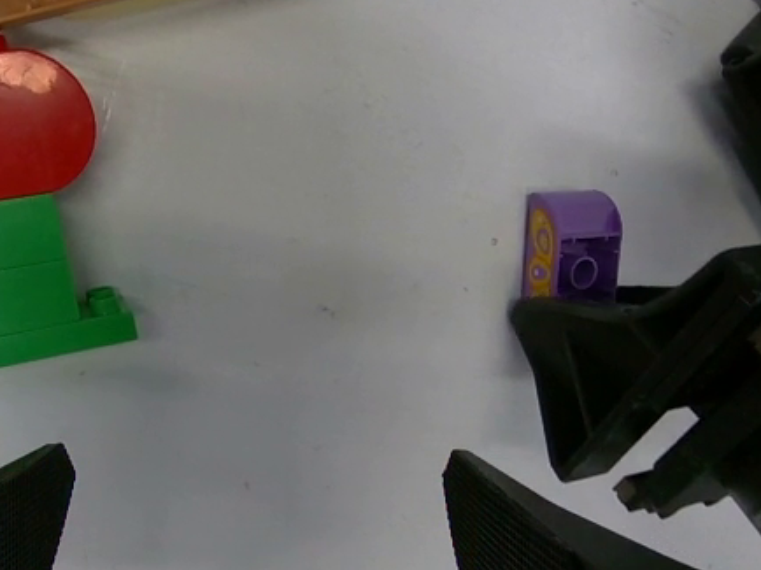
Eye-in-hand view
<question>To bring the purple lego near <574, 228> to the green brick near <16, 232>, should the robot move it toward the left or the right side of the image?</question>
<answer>Left</answer>
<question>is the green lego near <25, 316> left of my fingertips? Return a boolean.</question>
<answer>True</answer>
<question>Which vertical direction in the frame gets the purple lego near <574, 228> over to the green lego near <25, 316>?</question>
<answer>Down</answer>
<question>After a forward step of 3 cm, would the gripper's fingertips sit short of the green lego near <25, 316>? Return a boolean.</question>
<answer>True</answer>
